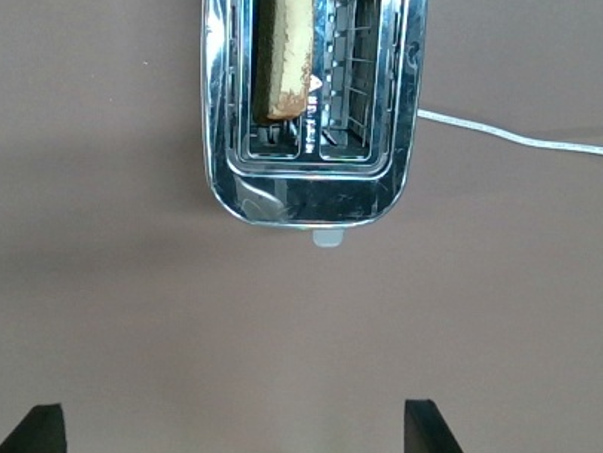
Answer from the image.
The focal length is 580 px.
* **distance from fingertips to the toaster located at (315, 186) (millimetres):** 267
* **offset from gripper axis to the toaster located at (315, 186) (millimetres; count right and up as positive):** 44, 42
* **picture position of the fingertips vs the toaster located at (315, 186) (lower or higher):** lower
